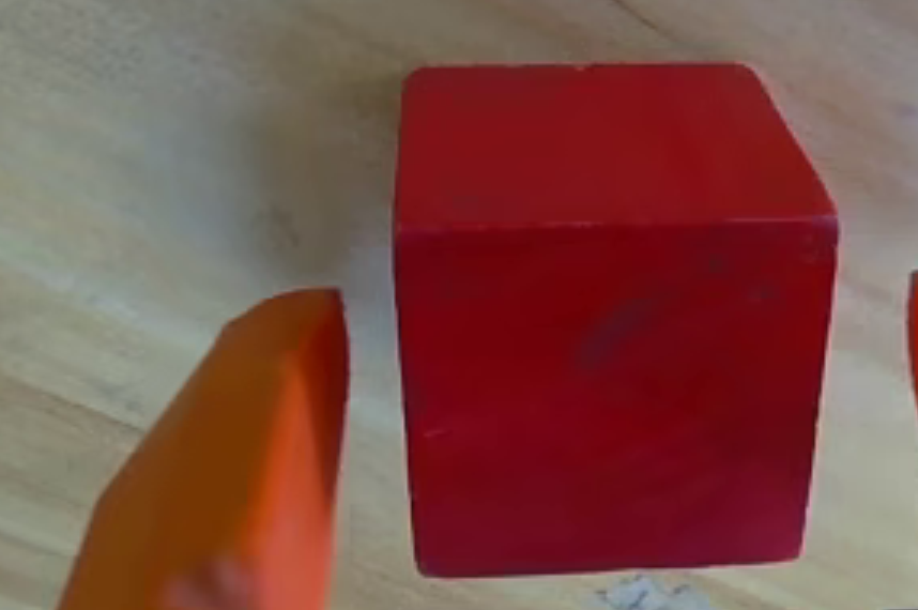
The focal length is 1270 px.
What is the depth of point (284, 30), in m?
0.142
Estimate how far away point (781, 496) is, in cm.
12.5
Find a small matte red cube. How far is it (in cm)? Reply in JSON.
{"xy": [614, 239], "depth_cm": 11.0}
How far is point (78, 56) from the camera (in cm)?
14.1
